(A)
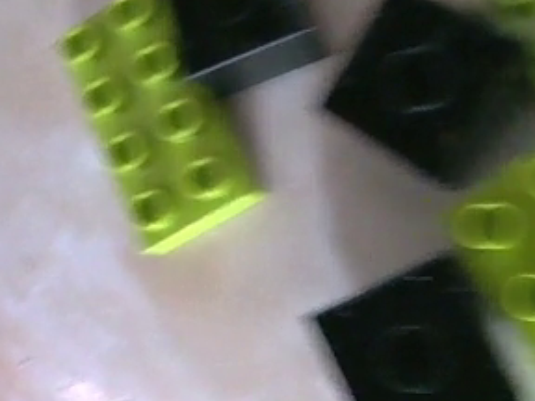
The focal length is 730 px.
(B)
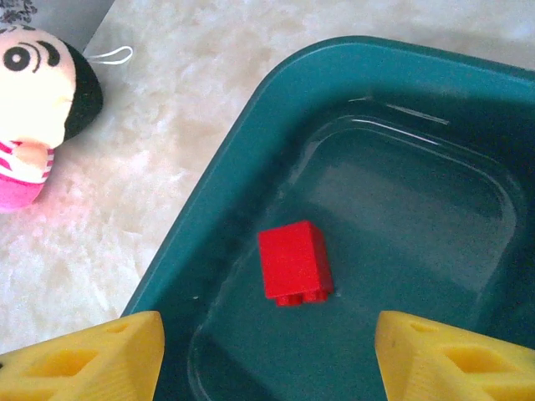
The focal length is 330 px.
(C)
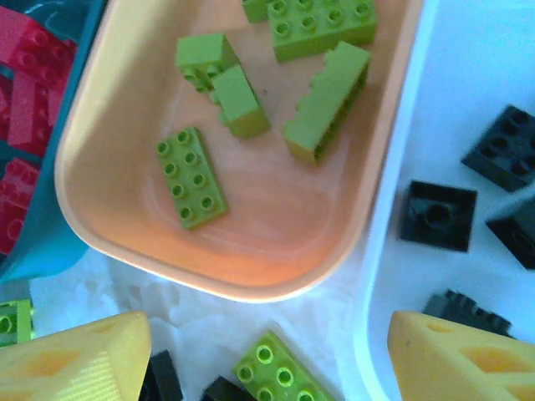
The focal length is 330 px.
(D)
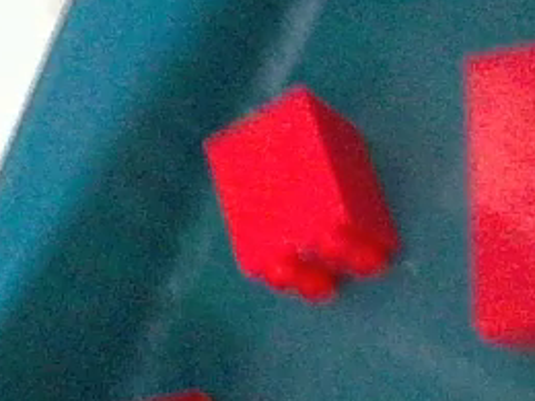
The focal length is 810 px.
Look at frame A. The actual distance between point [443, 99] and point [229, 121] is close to 6.0 centimeters.
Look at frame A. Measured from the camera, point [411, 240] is 16.6 centimeters away.
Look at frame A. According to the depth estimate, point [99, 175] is 19.5 centimeters from the camera.
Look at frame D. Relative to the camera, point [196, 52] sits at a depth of 23.6 centimeters.
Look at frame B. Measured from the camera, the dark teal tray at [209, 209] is 19.0 centimeters away.
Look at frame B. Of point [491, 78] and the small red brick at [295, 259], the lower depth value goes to point [491, 78].
